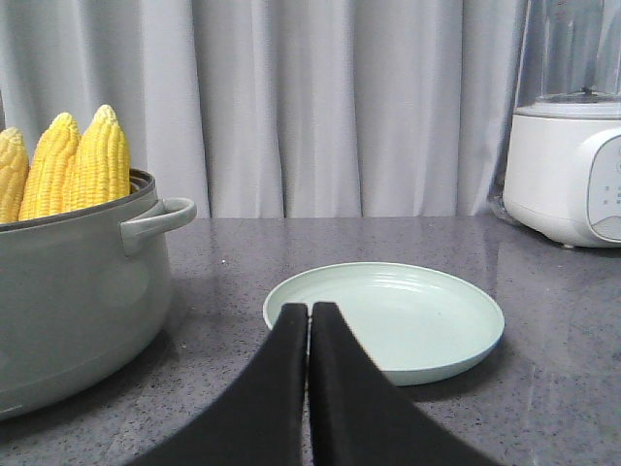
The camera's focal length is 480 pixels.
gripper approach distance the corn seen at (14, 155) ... 32.9cm
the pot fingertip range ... 23.9cm
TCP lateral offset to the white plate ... Right: 10.1cm
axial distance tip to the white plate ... 26.0cm
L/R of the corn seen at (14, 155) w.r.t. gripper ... Left
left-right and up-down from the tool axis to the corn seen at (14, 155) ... Left: 26.3cm / down: 3.3cm
